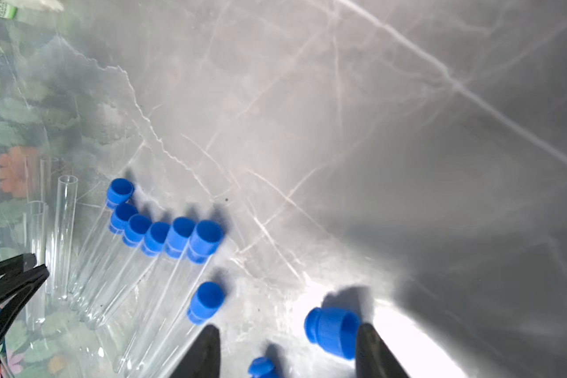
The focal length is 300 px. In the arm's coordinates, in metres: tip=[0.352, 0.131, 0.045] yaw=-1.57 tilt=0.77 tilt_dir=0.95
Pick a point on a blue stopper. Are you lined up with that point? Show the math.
Blue stopper: at (331, 326)
Where the gripper would land if lowered straight down: (321, 310)
Error right in the image ≈ 0.006 m
Error up in the image ≈ -0.002 m
Image right, in the arm's axes = (cos(yaw), sin(yaw)) = (cos(-1.57), sin(-1.57)) = (0.001, -1.000)
Image up, in the arm's axes = (-sin(yaw), cos(yaw)) = (1.000, 0.001)
Move = error right × image right + error up × image up = 0.006 × (0.001, -1.000) + (-0.002) × (1.000, 0.001) = (-0.002, -0.006) m
New position = tip + move = (0.352, 0.131) + (-0.002, -0.006) = (0.350, 0.125) m
Distance to move = √((-0.002)² + (-0.006)²) = 0.006 m
Lined up (within 0.02 m)? 0.006 < 0.02, so yes
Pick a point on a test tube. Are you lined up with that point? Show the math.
Test tube: at (67, 183)
Where the gripper would land if lowered straight down: (321, 310)
Error right in the image ≈ -0.299 m
Error up in the image ≈ 0.030 m
Image right, in the arm's axes = (cos(yaw), sin(yaw)) = (cos(-1.57), sin(-1.57)) = (0.001, -1.000)
Image up, in the arm's axes = (-sin(yaw), cos(yaw)) = (1.000, 0.001)
Move = error right × image right + error up × image up = -0.299 × (0.001, -1.000) + 0.030 × (1.000, 0.001) = (0.030, 0.299) m
New position = tip + move = (0.352, 0.131) + (0.030, 0.299) = (0.382, 0.430) m
Distance to move = √(0.030² + 0.299²) = 0.301 m
Lined up (within 0.02 m)? 0.301 ≥ 0.02, so no
